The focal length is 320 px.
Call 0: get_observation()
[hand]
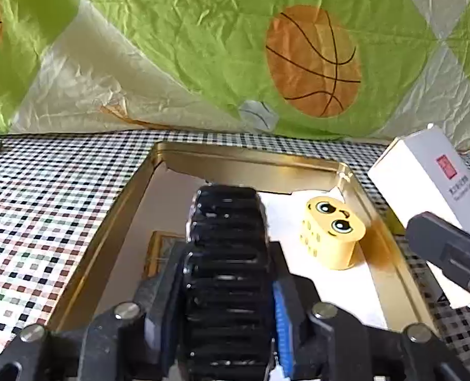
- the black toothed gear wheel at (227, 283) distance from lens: 9 cm
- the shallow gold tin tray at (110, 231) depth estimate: 20 cm
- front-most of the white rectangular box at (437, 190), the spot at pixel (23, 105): The white rectangular box at (437, 190)
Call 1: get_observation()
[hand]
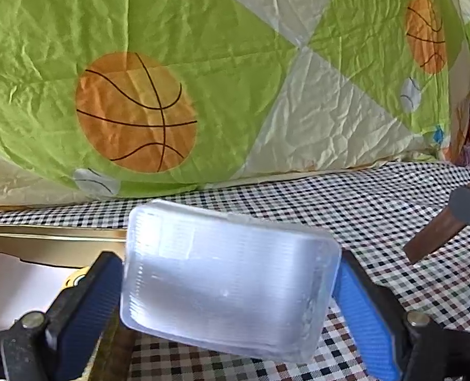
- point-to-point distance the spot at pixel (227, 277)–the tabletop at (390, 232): 30 cm
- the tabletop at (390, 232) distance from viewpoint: 35 cm
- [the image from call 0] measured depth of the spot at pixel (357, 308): 20 cm
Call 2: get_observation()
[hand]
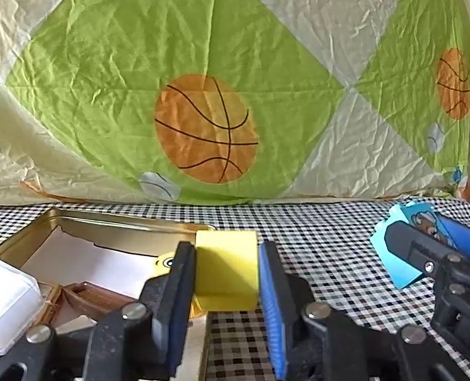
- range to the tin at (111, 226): 33 cm
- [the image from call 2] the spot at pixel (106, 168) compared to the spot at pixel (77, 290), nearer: The spot at pixel (77, 290)
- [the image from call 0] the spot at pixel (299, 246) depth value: 26 cm
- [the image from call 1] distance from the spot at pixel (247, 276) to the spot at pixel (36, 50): 37 cm
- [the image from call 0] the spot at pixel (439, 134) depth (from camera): 12 cm
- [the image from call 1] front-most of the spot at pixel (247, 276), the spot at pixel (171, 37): The spot at pixel (247, 276)
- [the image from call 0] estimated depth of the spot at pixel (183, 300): 9 cm
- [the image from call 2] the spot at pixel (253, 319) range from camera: 26 cm
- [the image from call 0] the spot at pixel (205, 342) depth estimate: 8 cm
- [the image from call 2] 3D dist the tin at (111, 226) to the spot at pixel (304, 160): 32 cm
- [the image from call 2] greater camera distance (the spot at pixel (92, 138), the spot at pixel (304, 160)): The spot at pixel (304, 160)
